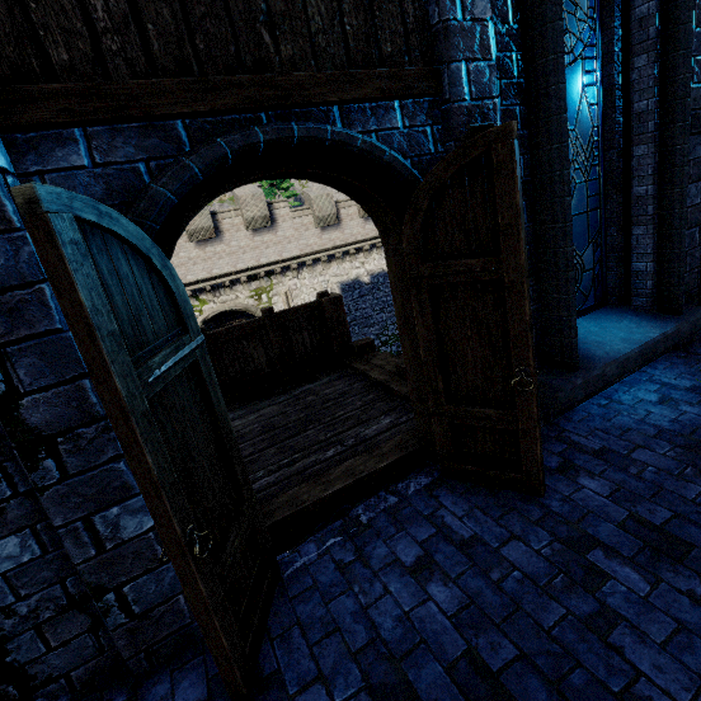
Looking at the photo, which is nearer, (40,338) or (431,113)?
(40,338)

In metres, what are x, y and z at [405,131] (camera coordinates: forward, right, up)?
(2.76, 0.39, 1.54)

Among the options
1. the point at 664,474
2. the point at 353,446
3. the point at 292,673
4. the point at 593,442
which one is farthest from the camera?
the point at 353,446

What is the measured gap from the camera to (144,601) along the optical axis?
2.50 metres

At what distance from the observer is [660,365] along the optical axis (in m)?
4.53

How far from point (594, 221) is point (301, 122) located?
3542 millimetres

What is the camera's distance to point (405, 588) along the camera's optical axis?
269cm

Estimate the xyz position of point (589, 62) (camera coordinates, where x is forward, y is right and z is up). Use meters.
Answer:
(3.78, 2.36, 2.84)

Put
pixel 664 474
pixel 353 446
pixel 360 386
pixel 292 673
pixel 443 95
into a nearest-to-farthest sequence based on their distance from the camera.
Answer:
pixel 292 673 → pixel 443 95 → pixel 664 474 → pixel 353 446 → pixel 360 386

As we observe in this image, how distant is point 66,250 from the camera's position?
153cm

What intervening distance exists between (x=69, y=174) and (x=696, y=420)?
4959 mm

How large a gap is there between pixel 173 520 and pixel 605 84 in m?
5.24

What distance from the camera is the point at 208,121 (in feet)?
7.34

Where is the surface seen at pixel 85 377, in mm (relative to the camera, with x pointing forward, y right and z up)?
(2114, -1325, -131)

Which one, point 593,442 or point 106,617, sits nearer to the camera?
point 106,617

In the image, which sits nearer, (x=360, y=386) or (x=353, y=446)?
(x=353, y=446)

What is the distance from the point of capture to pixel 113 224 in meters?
1.82

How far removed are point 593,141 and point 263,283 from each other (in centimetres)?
2098

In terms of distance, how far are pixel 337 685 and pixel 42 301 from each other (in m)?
2.46

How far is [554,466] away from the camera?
341cm

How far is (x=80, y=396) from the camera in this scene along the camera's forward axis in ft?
6.97

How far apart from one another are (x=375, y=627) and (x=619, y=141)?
4.92 meters

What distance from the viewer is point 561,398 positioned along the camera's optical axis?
3.39 metres
